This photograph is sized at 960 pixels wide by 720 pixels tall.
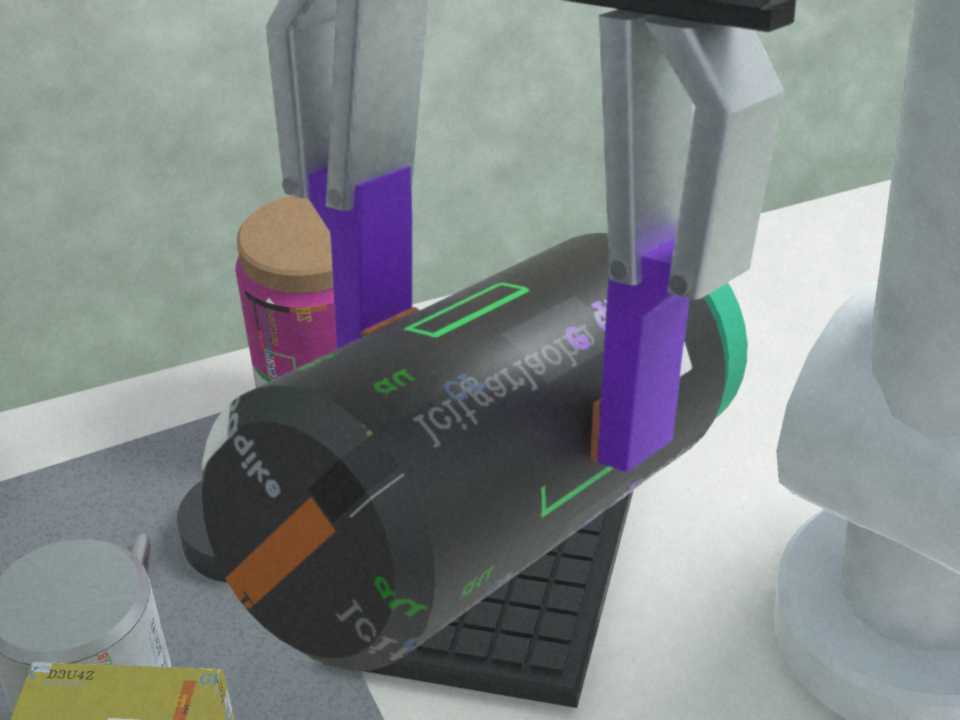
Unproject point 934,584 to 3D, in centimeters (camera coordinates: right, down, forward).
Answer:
(20.6, 10.2, 74.3)

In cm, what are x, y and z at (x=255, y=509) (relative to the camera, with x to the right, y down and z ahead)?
(-4.9, 3.3, 35.9)

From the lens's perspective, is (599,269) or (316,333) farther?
(316,333)

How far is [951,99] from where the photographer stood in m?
0.599

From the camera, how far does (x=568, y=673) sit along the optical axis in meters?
0.797

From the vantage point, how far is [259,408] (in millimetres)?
352

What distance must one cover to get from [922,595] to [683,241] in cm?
45.3

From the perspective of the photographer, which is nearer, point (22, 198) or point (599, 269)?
point (599, 269)

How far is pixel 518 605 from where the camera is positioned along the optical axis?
831mm

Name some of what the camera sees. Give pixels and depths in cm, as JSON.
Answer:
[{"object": "jar", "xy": [437, 456], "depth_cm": 34.6}]

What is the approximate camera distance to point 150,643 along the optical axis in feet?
2.392

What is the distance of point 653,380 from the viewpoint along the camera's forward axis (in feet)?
1.235

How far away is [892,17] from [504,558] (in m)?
1.155

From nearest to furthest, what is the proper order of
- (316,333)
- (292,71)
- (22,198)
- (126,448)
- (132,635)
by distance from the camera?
1. (292,71)
2. (132,635)
3. (316,333)
4. (126,448)
5. (22,198)

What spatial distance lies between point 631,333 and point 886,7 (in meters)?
1.123

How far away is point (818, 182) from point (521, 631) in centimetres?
79.7

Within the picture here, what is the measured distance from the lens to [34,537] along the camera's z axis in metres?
0.906

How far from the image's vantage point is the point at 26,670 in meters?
0.701
